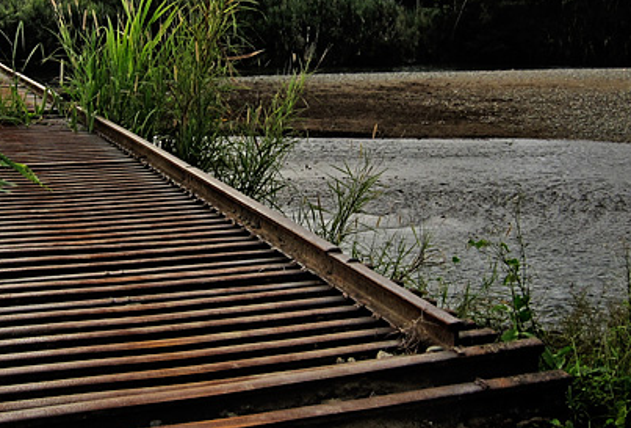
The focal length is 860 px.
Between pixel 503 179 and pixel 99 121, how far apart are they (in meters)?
2.59

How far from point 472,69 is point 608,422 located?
1868 centimetres

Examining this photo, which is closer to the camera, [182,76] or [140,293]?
[140,293]

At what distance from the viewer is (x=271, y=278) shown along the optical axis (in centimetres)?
203

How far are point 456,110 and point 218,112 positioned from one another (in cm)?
565

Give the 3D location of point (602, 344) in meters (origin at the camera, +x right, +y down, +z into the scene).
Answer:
(0.81, 0.37, 2.48)

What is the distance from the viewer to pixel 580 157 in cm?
655

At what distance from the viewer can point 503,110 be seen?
373 inches

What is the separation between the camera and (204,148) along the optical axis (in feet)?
13.3

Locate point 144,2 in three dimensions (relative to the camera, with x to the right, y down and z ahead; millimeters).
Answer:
(-958, -1186, 4775)

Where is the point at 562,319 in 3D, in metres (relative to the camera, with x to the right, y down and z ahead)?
(0.78, 0.33, 2.77)

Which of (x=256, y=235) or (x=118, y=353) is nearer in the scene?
(x=118, y=353)

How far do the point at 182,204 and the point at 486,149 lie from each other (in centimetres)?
457

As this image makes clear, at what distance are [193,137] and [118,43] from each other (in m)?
0.95

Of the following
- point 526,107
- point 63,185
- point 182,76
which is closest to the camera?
point 63,185

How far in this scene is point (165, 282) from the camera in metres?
1.93

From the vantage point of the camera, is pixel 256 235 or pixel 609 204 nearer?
pixel 256 235

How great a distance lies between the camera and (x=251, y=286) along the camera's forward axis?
1.95 metres

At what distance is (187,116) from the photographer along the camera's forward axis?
158 inches

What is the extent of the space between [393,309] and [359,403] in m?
0.40

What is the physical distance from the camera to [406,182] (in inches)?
214

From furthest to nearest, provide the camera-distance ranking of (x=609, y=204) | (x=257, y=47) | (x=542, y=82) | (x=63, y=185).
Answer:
(x=257, y=47)
(x=542, y=82)
(x=609, y=204)
(x=63, y=185)

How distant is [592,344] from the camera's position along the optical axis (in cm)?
250
